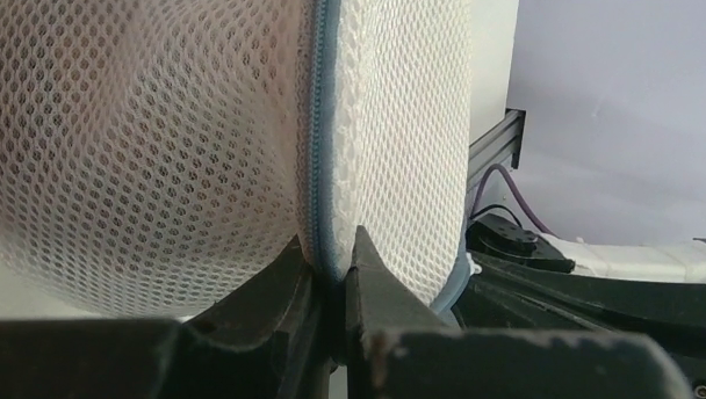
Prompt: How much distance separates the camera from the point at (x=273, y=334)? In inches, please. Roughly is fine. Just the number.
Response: 3

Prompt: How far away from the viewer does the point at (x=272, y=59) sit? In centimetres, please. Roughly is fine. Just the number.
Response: 12

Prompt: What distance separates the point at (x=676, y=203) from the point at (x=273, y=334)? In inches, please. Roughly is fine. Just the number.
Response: 29

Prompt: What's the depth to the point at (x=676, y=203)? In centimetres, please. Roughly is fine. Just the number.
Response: 65

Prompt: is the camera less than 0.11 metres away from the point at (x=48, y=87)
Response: No.

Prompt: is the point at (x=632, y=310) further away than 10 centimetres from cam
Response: Yes.

